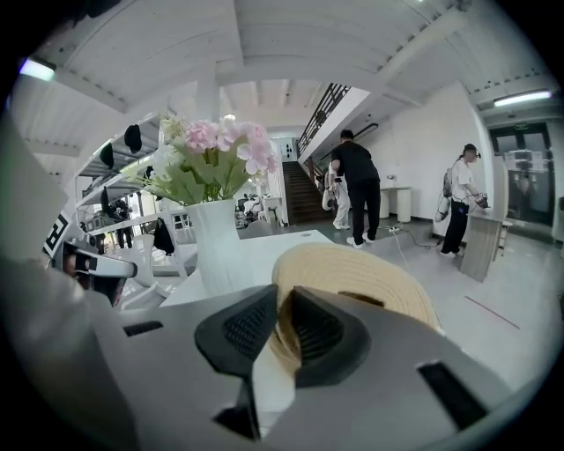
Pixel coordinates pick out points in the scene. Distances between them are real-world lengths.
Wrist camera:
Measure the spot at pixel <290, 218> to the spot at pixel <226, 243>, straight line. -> 10.7 ft.
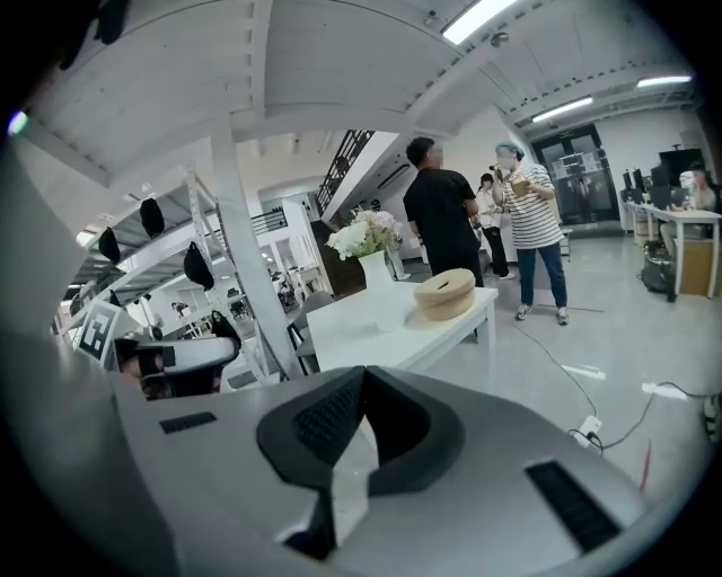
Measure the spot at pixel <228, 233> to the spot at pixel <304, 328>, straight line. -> 3.6 ft.
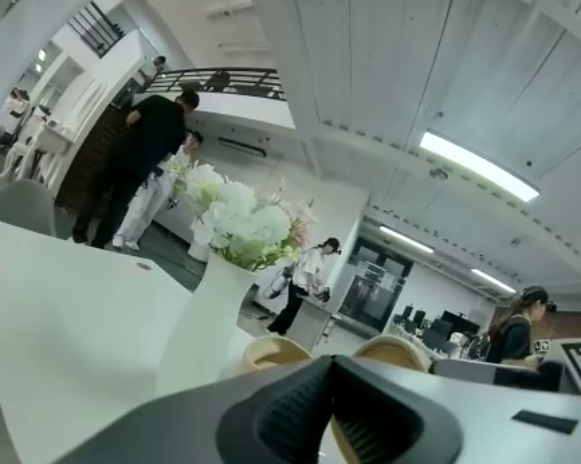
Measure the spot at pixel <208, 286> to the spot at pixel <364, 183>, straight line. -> 11.6 ft.
